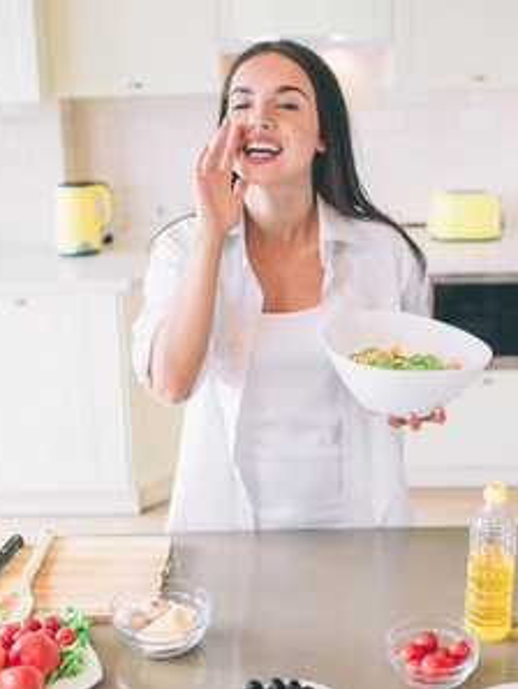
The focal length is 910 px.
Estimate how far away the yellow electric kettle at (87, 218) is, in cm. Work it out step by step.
Endpoints: (83, 180), (83, 256)
Real size ≈ 29.1 cm
Apparent size = 256 − 180 = 76 px
Distance from the camera = focal length × real size / apparent size = 910 × 29.1 / 76 = 348.4 cm
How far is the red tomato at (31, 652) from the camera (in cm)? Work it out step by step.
Endpoints: (9, 655), (60, 655)
Real size ≈ 6.6 cm
Apparent size = 60 − 9 = 51 px
Distance from the camera = focal length × real size / apparent size = 910 × 6.6 / 51 = 117.8 cm
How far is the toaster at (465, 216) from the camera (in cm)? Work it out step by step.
Endpoints: (428, 216), (502, 216)
Real size ≈ 28.9 cm
Apparent size = 502 − 428 = 74 px
Distance from the camera = focal length × real size / apparent size = 910 × 28.9 / 74 = 355.4 cm
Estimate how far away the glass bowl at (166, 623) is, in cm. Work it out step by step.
Endpoints: (109, 615), (212, 615)
Real size ≈ 14.5 cm
Apparent size = 212 − 109 = 103 px
Distance from the camera = focal length × real size / apparent size = 910 × 14.5 / 103 = 128.1 cm
